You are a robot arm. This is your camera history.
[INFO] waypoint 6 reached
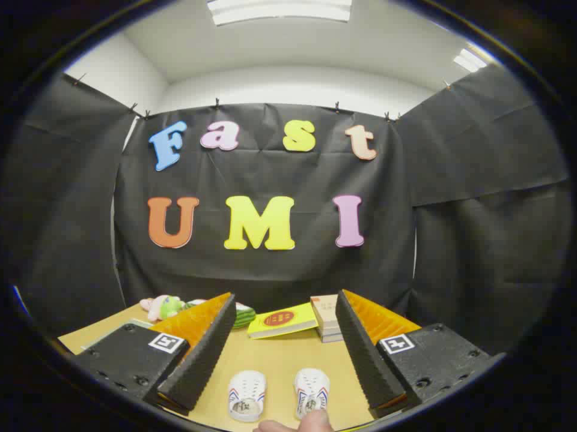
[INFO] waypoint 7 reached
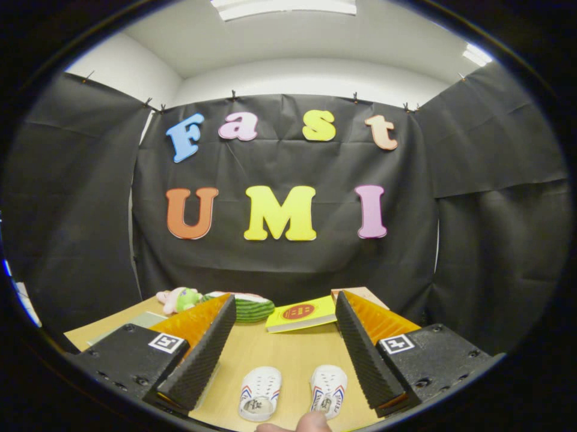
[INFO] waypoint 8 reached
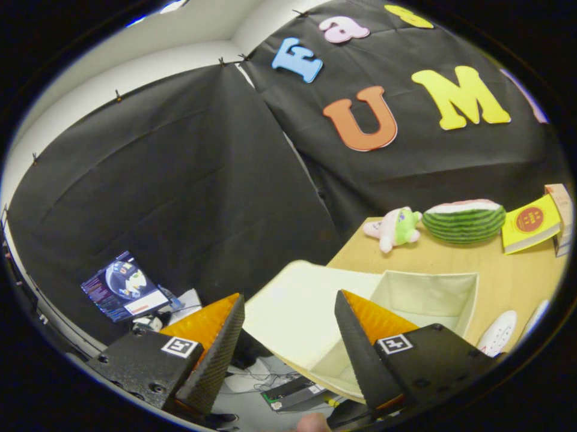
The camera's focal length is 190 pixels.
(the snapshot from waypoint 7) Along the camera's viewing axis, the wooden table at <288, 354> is 45.5 centimeters out.
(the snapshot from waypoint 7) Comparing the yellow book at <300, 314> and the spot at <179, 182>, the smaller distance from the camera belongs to the yellow book at <300, 314>.
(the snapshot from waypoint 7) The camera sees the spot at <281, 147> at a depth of 92.9 centimeters.
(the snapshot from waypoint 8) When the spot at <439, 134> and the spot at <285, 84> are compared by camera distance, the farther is the spot at <285, 84>.
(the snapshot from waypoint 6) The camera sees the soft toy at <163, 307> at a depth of 58.3 centimeters.
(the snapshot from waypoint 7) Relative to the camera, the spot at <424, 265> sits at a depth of 84.6 centimeters.
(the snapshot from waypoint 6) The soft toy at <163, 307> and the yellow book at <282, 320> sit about 50.3 centimeters from each other.
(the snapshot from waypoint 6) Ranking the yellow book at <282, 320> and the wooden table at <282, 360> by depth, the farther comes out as the yellow book.
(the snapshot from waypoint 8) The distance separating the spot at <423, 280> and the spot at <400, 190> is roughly 58.1 centimeters.
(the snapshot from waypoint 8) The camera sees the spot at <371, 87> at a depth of 54.1 centimeters.
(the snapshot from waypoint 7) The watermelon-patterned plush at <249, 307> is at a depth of 63.2 centimeters.
